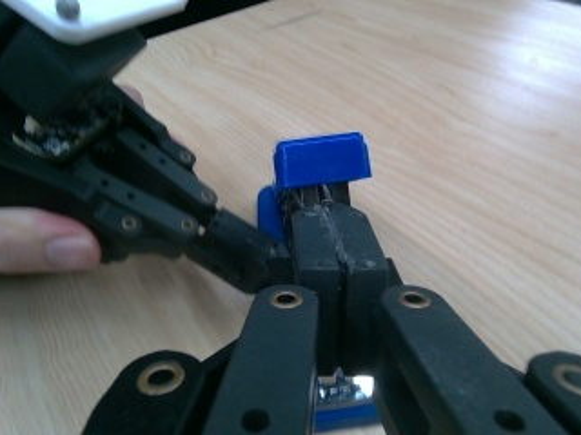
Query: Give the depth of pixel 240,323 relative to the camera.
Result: 7.2 inches
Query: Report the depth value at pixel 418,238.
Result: 8.3 inches
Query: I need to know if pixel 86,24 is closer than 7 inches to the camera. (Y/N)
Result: Y
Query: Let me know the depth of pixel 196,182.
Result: 6.6 inches
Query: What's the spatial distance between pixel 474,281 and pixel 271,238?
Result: 4.0 inches
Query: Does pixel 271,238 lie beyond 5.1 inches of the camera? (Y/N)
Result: Y
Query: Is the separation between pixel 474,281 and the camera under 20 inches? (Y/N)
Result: Y
